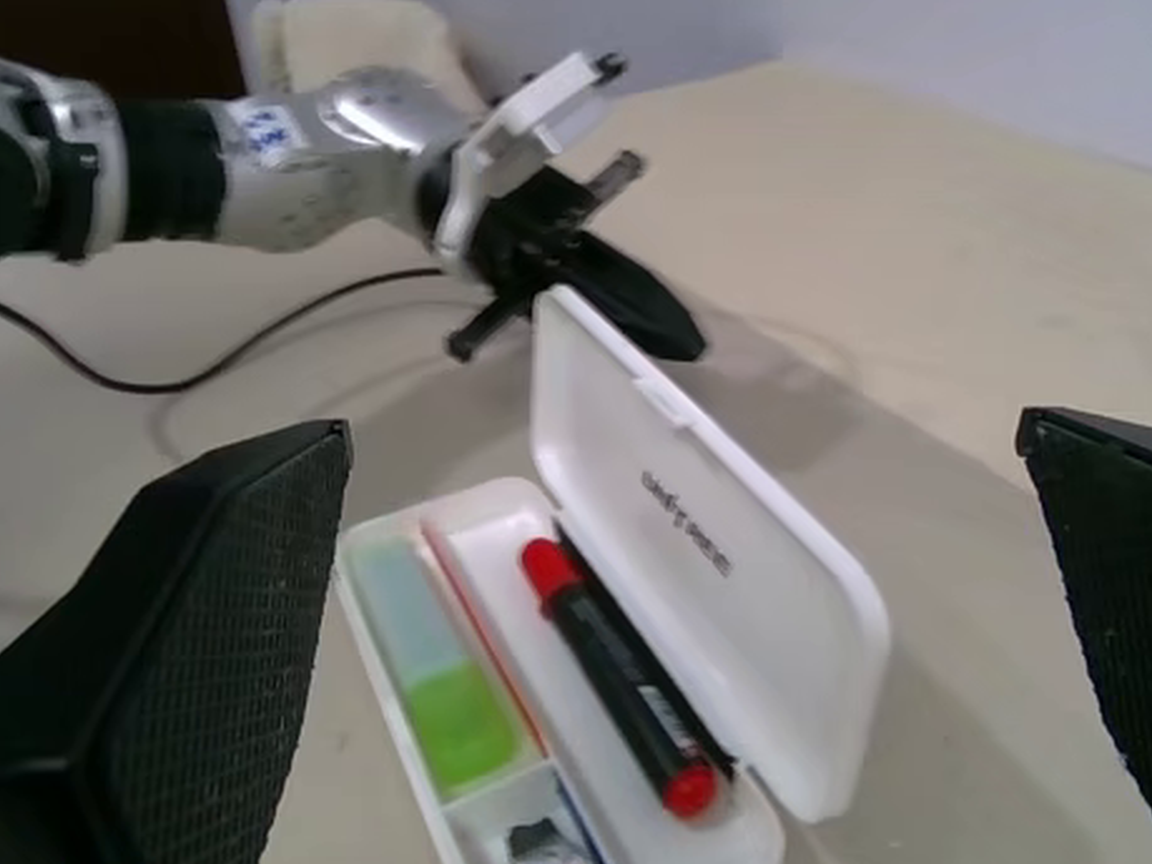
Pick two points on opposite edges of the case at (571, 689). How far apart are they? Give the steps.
Real size ≈ 14.1 cm
Endpoints: (432, 834), (773, 479)
Apparent size = √((773 - 432)² + (834 - 479)²) = 492 px
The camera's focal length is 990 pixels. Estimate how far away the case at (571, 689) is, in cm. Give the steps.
Depth = focal length × real size / apparent size = 990 × 14.1 / 492 = 28.4 cm
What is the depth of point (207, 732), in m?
0.067
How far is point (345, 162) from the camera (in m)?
0.413
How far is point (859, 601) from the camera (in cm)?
23.5
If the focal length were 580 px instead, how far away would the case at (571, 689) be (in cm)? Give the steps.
Depth = focal length × real size / apparent size = 580 × 14.1 / 492 = 16.6 cm
